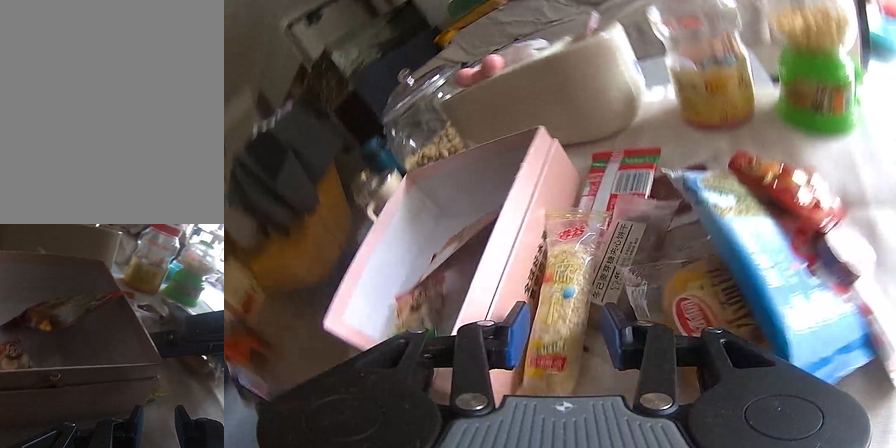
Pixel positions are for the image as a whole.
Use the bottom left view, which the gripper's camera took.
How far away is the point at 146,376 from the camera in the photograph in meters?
0.151

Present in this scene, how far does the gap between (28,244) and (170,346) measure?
0.873 feet

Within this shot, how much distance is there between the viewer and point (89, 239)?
0.321 metres

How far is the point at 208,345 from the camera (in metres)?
0.148

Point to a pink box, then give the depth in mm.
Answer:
[48,375], 118 mm

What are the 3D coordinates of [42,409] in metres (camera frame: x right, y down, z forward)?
(-0.049, 0.047, 0.135)

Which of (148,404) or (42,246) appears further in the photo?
(42,246)

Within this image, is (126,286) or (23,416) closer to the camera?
(23,416)

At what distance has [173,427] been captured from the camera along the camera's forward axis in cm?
18.5

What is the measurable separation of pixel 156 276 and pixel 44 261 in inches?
8.84

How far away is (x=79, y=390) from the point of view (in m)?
0.135

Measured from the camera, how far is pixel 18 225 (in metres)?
0.277

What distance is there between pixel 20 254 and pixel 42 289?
0.058 m

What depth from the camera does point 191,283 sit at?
43.1 cm

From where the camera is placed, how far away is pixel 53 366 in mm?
205

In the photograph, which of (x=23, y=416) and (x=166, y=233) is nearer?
(x=23, y=416)

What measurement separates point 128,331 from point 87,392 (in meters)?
0.090

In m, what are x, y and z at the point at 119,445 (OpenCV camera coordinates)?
(0.002, 0.051, 0.093)

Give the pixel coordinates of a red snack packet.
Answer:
(62, 310)
